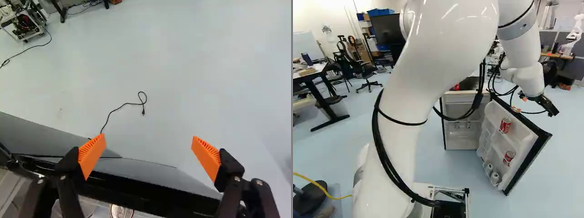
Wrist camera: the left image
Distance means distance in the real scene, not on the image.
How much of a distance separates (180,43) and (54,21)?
2526 mm

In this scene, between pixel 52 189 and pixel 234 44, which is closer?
pixel 52 189

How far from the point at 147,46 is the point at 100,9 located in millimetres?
1545

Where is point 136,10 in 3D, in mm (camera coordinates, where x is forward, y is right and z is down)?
(1903, -252, -1858)

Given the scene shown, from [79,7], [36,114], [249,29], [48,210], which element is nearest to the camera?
[48,210]

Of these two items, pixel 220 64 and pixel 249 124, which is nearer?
pixel 249 124

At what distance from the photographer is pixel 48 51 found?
1.681 metres

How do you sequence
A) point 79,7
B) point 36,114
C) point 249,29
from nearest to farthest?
point 36,114
point 249,29
point 79,7

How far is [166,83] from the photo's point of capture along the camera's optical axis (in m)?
1.255

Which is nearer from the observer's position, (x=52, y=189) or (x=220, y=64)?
(x=52, y=189)

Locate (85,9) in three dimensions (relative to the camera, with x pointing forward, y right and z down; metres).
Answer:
(2.122, -1.309, -2.145)

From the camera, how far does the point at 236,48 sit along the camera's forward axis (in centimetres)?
135.1

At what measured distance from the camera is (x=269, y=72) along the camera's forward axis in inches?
46.66

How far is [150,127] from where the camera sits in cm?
107.7

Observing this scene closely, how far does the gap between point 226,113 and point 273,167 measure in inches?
22.24

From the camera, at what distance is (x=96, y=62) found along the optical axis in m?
1.478

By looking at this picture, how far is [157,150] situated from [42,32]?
279.3 centimetres

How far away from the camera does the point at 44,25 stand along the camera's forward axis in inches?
76.01

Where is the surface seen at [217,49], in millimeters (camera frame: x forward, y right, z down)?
(1374, 854, -835)

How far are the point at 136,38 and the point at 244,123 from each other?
1712mm

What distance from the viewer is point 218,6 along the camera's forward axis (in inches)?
67.97

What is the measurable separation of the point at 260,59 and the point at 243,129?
3.154 ft

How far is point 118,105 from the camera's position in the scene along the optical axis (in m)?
1.200
